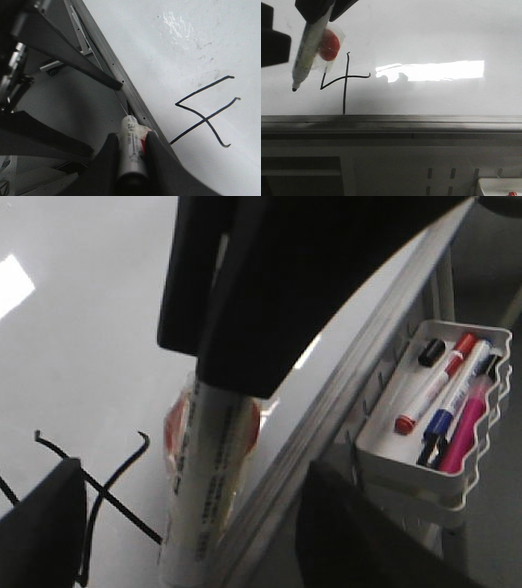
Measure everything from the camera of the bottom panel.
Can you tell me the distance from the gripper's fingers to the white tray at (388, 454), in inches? 15.5
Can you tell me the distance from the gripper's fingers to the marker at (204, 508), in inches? 1.1
